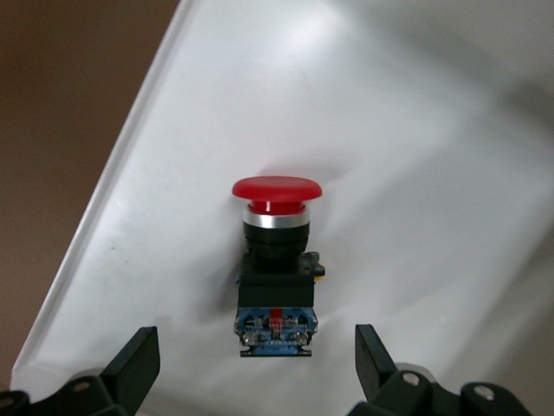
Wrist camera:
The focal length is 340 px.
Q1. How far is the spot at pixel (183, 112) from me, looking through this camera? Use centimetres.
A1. 16.7 cm

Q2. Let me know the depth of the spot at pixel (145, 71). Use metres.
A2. 0.190 m

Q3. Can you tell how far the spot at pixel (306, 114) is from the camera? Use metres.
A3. 0.168 m

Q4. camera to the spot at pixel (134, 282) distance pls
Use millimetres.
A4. 186 mm

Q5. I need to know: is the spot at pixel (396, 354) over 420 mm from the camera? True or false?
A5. false

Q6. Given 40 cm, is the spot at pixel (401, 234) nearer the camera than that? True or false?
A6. true

